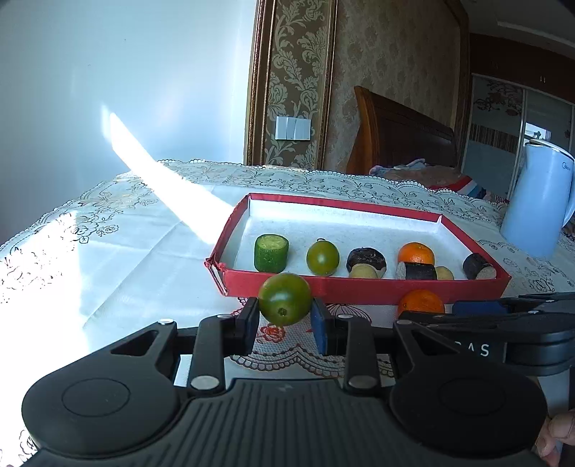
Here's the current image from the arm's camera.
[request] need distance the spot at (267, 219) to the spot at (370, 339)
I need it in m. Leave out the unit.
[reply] 0.307
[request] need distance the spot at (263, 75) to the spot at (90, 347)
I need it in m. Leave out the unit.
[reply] 0.920
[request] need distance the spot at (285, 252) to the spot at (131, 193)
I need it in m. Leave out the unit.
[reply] 0.358
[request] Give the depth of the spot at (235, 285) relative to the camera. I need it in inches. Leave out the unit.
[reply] 8.4
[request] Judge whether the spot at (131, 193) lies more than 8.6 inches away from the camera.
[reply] yes
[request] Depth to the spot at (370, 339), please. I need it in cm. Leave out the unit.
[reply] 8.2
